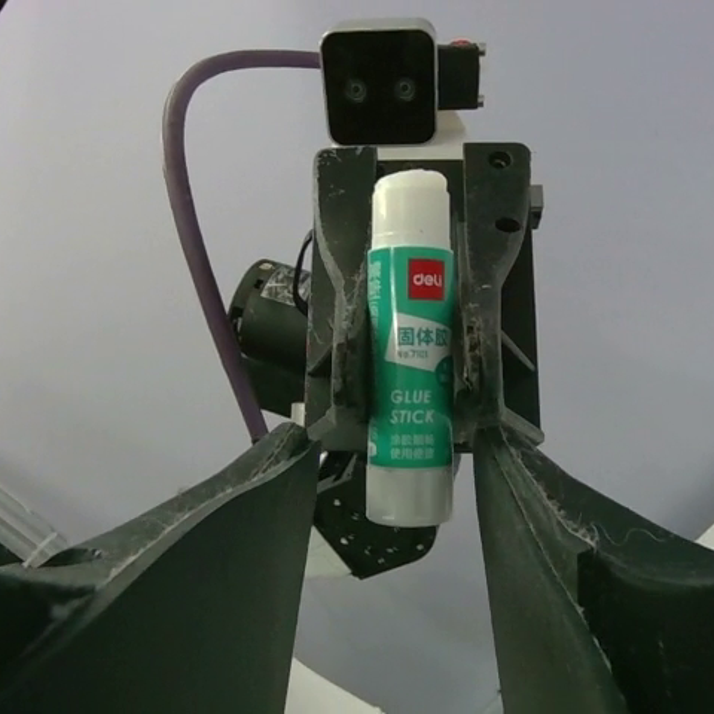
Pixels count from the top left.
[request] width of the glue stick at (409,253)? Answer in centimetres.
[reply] roughly 1.7 cm
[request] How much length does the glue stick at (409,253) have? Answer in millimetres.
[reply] I'd say 79 mm.
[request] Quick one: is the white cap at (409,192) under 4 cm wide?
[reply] yes
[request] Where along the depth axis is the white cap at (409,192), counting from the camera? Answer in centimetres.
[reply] Roughly 14.3 cm.
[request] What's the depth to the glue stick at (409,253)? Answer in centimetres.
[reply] Maybe 14.1 cm.
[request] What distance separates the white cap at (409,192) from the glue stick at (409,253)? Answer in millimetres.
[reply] Around 14 mm, point to point.
